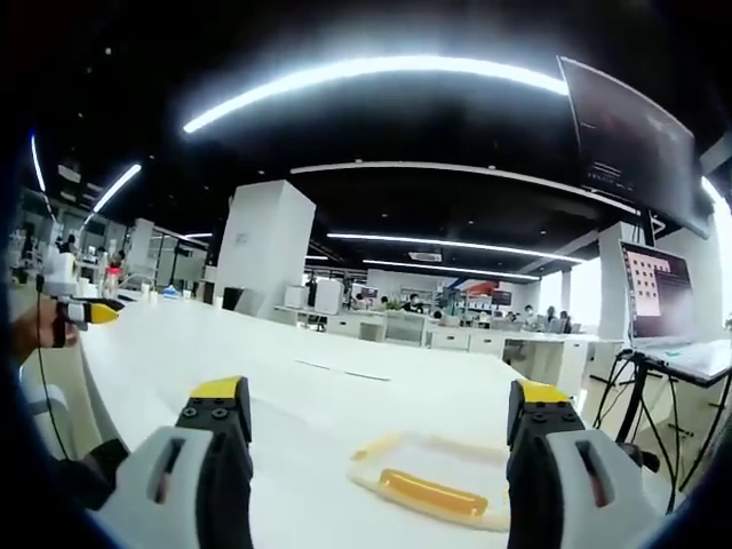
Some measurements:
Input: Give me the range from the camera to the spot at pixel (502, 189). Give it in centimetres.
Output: 291.8
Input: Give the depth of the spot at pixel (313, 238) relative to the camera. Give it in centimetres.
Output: 536.7
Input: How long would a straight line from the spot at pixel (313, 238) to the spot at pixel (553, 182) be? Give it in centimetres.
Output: 482.1
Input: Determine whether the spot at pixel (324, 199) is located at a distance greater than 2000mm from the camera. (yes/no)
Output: Yes
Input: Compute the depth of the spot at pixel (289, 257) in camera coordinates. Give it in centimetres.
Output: 354.8
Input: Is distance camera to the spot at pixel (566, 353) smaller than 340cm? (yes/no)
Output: Yes
